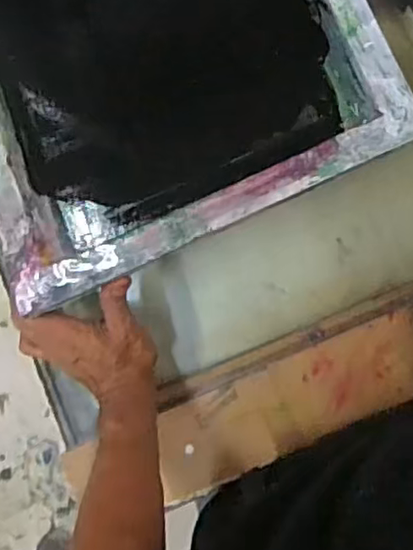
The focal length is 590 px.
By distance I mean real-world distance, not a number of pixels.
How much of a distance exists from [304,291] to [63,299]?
239 mm

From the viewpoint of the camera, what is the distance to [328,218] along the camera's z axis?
1.945ft

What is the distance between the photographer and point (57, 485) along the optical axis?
61.8cm

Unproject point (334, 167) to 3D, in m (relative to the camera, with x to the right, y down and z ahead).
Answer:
(0.103, -0.086, 0.459)

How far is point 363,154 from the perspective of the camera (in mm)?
454

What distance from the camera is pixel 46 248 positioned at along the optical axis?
51.7cm

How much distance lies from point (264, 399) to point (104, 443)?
146 millimetres

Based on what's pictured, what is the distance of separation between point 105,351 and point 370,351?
23.3 centimetres

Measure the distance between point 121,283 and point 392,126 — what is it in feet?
0.836

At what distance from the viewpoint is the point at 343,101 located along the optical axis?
1.605 ft

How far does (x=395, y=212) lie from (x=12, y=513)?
0.445m

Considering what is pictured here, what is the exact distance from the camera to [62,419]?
0.616m

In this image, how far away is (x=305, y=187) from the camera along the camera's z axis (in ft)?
1.526

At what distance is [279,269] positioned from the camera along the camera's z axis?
0.614 meters

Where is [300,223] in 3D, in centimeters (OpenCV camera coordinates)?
(9.7, -5.4, 60.0)

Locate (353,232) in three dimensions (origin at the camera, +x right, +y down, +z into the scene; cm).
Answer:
(14.9, -4.3, 58.7)

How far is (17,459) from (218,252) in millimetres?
255

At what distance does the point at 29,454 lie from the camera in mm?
619
